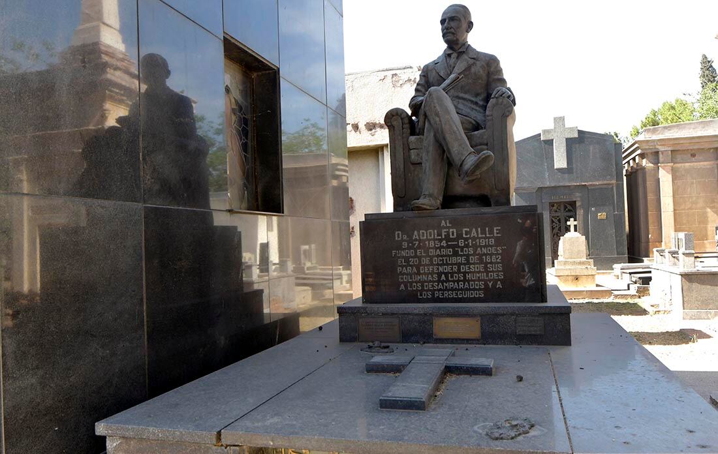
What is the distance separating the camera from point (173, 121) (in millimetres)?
3918

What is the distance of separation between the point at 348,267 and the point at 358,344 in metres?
2.92

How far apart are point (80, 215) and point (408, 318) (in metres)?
2.61

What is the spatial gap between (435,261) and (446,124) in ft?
4.07

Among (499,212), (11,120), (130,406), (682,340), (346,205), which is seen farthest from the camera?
(682,340)

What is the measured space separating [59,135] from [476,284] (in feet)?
10.6

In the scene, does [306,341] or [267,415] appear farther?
[306,341]

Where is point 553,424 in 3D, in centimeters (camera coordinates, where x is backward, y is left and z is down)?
(-251, -89, 91)

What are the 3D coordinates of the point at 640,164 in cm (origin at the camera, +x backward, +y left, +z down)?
(-2097, -1078, -239)

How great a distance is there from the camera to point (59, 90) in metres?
2.90

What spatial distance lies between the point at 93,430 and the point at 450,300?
2.81 metres

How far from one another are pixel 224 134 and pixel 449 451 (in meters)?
3.23

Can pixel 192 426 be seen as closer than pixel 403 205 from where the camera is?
Yes

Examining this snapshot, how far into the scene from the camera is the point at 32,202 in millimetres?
2701

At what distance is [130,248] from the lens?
11.1 feet

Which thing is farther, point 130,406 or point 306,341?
point 306,341

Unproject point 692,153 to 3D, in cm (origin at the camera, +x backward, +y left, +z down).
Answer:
(-1964, -1197, -263)

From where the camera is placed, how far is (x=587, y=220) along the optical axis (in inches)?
854

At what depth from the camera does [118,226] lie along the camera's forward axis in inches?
129

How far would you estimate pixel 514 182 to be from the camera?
5.36 meters

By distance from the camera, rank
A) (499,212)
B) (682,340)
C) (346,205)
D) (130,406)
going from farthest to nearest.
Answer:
1. (682,340)
2. (346,205)
3. (499,212)
4. (130,406)

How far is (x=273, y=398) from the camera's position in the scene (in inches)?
122

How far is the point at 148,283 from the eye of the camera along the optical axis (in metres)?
3.54
